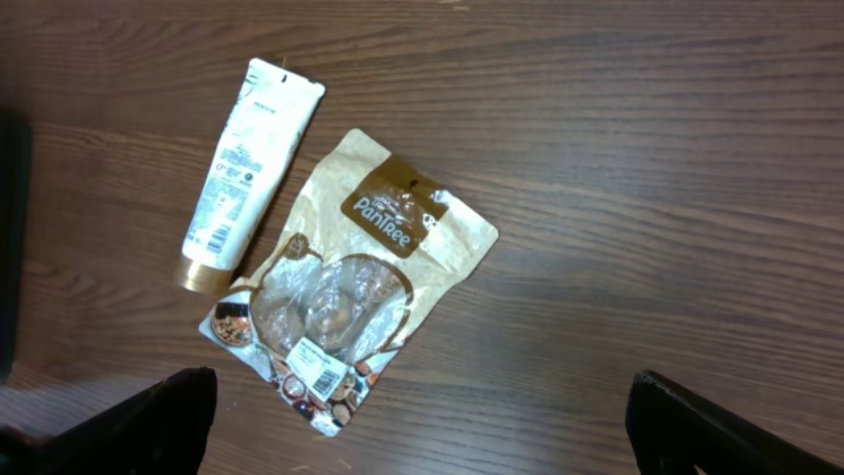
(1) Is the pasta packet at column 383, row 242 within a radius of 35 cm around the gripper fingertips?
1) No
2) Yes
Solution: 2
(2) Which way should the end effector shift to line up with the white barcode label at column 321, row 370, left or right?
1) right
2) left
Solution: 2
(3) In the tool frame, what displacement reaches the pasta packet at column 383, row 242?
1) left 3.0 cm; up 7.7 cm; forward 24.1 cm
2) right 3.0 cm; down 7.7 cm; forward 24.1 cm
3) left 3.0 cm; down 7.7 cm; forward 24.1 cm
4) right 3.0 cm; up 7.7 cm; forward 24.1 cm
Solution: 3
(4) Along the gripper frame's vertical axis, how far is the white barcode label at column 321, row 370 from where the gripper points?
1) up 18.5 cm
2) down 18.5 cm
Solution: 2
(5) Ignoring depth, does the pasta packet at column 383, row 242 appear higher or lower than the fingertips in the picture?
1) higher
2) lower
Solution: 1
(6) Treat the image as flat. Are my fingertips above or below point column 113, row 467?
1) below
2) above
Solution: 2
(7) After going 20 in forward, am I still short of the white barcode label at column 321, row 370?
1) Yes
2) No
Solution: 2
